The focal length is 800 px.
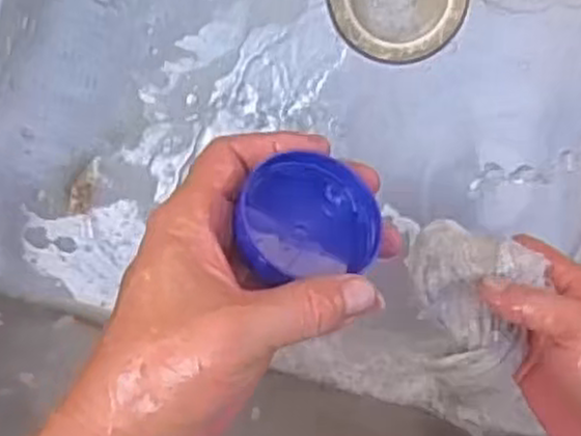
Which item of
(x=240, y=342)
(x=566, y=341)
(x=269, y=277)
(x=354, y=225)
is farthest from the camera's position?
(x=566, y=341)

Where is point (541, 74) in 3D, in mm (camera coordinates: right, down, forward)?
(198, -113, 615)

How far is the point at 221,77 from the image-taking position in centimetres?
61.8

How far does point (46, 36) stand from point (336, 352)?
0.329 m

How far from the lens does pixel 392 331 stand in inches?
25.49

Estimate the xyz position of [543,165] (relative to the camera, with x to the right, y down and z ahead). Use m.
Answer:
(0.203, -0.042, 0.629)

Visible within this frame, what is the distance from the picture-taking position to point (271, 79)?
61.8 centimetres

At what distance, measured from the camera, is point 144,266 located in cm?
32.4

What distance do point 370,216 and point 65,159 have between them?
34.0 centimetres

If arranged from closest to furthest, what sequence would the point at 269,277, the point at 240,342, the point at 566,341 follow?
the point at 240,342 → the point at 269,277 → the point at 566,341

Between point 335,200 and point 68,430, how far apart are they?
146 mm

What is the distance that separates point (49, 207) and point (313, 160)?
339 mm

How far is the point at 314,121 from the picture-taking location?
62.4cm

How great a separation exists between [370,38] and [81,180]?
0.819 feet

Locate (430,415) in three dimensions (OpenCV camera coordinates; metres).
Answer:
(0.110, 0.155, 0.631)

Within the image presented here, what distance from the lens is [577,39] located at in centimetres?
60.7

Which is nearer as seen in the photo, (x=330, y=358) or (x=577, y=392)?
(x=577, y=392)

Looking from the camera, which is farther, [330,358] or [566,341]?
[330,358]

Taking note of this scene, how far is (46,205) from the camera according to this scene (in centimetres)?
63.3

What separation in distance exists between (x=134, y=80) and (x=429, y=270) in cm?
29.2

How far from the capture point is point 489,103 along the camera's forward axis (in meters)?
0.625

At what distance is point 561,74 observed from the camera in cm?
61.3

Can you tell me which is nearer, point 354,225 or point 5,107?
point 354,225
